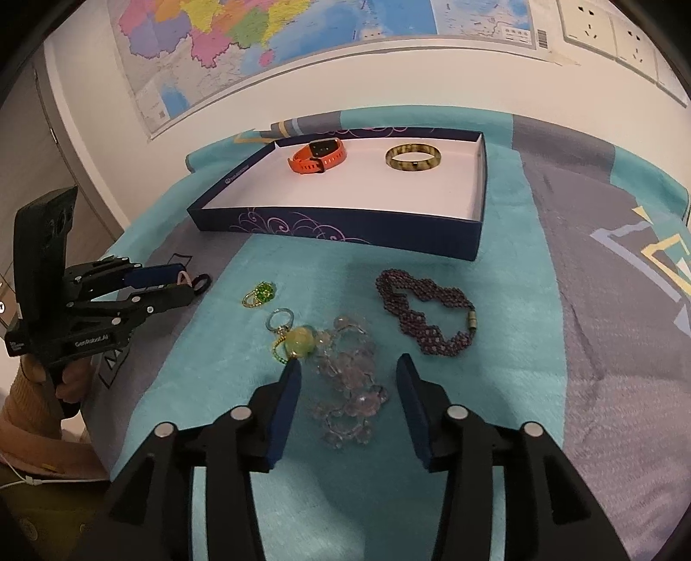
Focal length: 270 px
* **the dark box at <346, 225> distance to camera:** 18.1 centimeters.
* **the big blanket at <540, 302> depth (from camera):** 12.7 centimeters.
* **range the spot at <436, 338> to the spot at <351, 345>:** 4.5 centimeters.
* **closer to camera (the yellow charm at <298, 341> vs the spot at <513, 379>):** The spot at <513, 379>.
